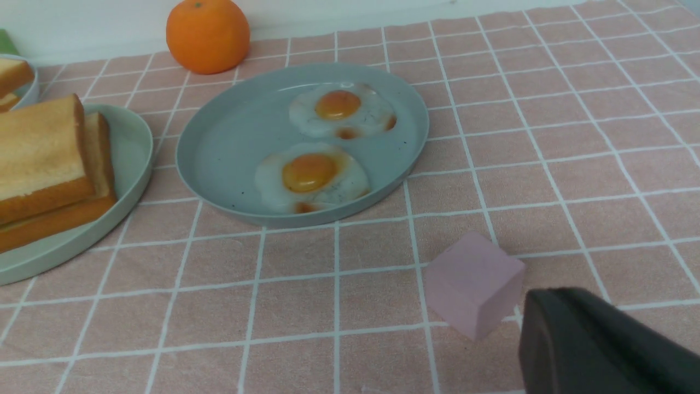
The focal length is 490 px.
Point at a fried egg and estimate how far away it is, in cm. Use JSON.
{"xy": [343, 111], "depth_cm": 39.2}
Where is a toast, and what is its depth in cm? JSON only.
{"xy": [50, 223], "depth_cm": 32.5}
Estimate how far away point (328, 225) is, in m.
0.318
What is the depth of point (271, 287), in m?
0.288
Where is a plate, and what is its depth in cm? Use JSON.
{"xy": [239, 129], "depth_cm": 40.1}
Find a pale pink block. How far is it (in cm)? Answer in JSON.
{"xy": [474, 275], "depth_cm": 23.5}
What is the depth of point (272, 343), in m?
0.261
